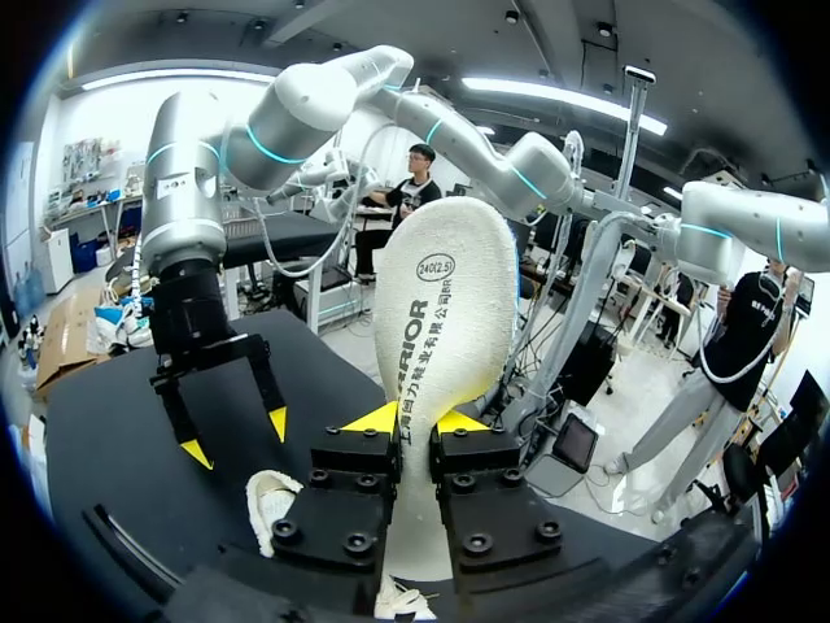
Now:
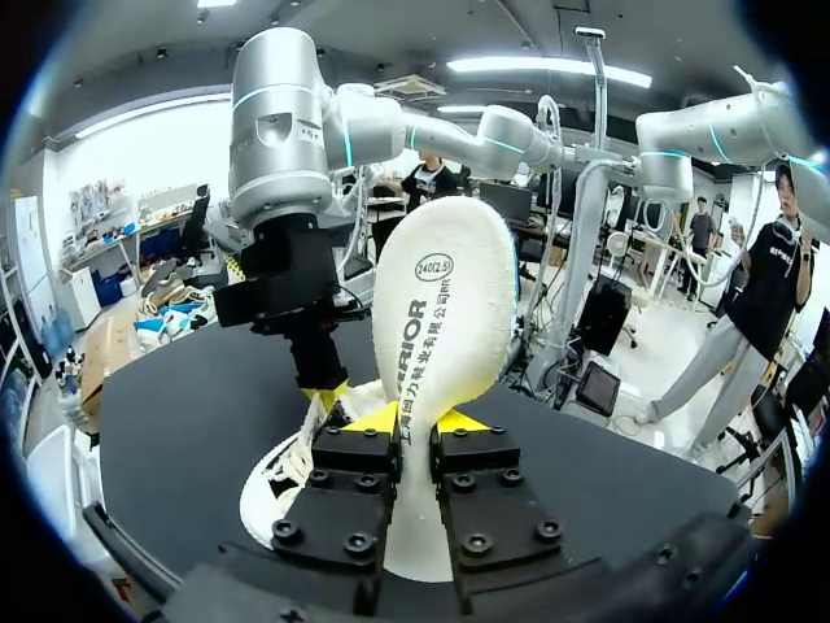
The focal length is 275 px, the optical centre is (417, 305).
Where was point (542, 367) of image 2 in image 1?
[519, 415]
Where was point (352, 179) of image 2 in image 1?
[343, 184]
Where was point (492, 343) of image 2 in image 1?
moved
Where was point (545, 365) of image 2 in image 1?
[523, 412]
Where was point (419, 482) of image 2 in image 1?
moved
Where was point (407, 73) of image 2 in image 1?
[419, 82]
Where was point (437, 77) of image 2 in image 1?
[448, 91]
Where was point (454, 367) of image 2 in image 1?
moved
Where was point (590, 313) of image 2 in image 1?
[574, 362]
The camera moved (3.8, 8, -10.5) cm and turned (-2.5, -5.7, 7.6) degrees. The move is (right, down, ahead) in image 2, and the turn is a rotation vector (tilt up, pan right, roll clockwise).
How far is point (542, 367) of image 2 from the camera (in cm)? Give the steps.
Same point in image 1: (519, 415)
Lens distortion: too large to triangulate
Depth ≈ 118.1 cm
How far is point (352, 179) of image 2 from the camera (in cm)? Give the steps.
Same point in image 1: (343, 184)
Lens distortion: too large to triangulate
Depth ≈ 192.1 cm
